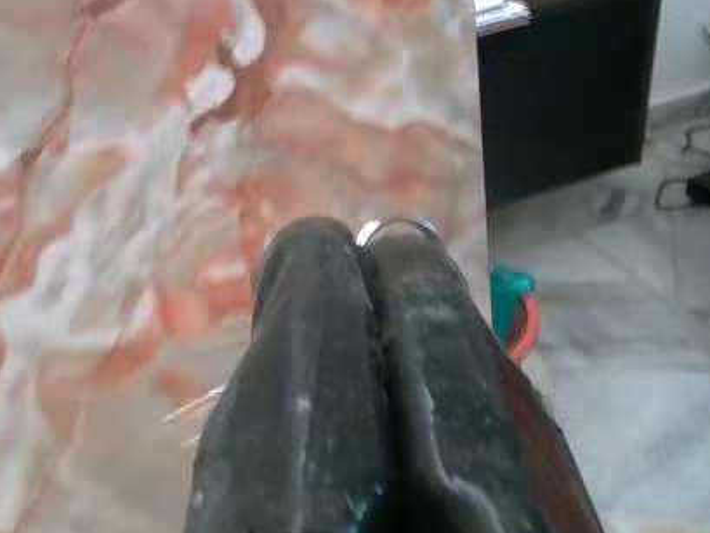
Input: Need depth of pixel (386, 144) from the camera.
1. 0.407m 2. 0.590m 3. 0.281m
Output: 1
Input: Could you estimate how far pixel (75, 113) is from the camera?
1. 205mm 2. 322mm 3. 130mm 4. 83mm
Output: 2
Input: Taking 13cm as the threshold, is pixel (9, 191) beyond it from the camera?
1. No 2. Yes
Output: 2
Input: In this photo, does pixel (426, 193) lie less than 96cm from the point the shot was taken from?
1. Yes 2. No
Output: 1
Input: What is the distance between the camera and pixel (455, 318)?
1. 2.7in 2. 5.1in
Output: 1
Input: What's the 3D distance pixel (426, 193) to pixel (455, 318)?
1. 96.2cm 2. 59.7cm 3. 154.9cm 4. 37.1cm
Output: 4
